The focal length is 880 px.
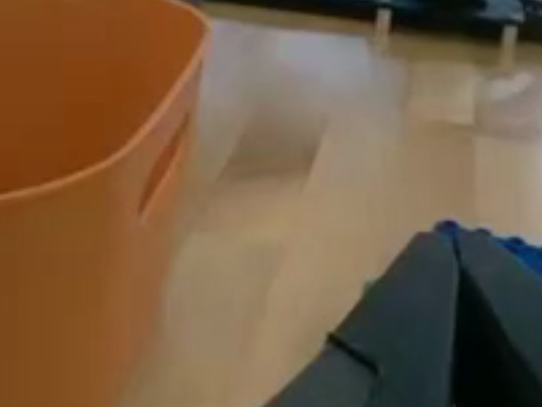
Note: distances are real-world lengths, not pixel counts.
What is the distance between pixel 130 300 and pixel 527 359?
0.781 feet

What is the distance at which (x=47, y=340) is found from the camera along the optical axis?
26.8 centimetres

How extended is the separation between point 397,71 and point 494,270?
0.562 metres

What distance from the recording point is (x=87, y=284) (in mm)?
266

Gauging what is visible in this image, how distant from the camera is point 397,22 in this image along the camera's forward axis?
722 millimetres

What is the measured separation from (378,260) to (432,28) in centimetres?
35.0

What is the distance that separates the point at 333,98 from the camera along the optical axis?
1.944 feet

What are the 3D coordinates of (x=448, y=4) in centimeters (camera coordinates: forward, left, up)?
(71.2, -15.1, 16.8)

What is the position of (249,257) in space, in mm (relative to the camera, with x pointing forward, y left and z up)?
(425, 9, -25)

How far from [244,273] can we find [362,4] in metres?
0.390

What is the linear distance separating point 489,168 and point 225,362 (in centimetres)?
23.1

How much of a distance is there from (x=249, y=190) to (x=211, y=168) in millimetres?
31

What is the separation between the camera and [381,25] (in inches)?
28.29

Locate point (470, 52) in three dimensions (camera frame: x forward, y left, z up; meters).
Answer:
(0.690, -0.164, 0.123)

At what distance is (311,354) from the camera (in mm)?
370

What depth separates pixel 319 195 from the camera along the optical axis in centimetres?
47.9

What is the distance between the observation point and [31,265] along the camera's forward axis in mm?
250

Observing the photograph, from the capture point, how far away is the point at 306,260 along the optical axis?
42.5 cm
